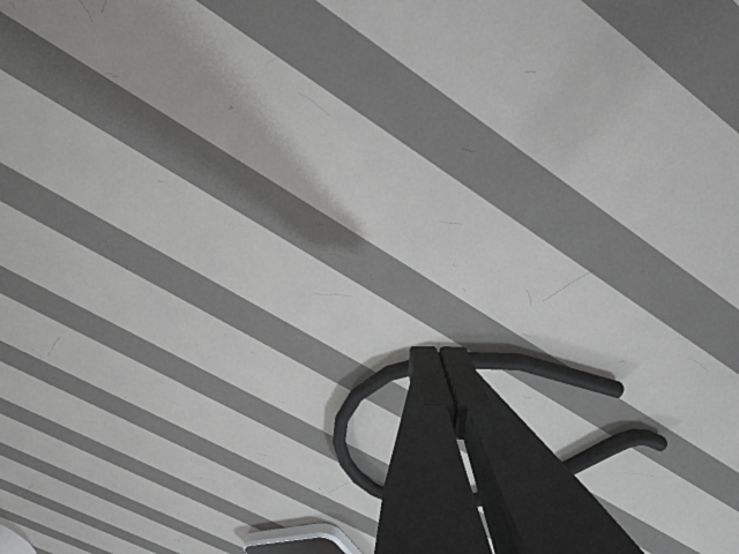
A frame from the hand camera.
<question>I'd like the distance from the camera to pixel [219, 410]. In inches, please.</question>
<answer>6.9 inches</answer>
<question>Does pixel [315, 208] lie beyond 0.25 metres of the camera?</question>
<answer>no</answer>
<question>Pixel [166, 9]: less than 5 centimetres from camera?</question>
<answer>no</answer>
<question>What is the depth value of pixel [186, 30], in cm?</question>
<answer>9.8 centimetres</answer>
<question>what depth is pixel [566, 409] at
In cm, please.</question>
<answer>14.6 centimetres</answer>
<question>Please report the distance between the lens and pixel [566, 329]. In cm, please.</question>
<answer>12.8 centimetres</answer>
